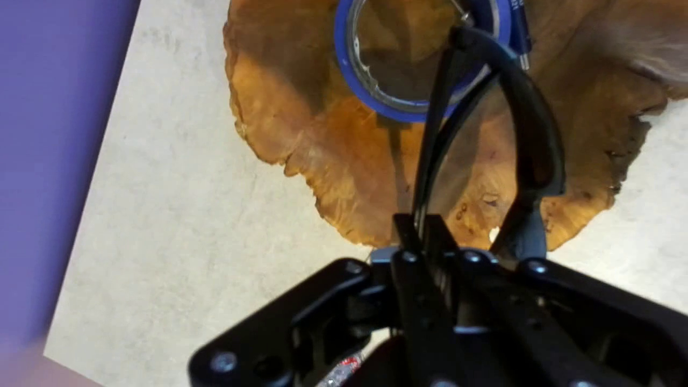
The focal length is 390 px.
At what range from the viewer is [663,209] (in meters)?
0.262

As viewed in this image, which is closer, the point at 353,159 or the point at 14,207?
the point at 353,159

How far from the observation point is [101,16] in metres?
0.275

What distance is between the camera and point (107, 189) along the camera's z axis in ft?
1.048

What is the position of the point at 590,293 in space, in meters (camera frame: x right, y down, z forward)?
(0.066, 0.026, 0.106)

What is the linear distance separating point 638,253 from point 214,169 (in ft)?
1.016

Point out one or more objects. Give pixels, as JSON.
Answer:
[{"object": "sunglasses", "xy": [537, 128]}]

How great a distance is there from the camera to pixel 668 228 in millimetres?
266

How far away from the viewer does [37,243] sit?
346mm

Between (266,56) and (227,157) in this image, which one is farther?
(227,157)

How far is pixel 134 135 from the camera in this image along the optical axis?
0.301m

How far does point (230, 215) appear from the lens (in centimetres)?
30.9

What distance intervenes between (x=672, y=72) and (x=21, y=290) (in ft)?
1.679

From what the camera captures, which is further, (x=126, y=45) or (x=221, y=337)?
(x=126, y=45)

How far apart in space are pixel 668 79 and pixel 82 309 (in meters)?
0.466

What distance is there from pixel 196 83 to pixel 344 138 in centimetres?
12.1

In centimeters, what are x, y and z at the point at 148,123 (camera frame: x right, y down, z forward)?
(-14.8, -5.4, 29.6)

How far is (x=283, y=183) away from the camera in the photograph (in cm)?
29.3
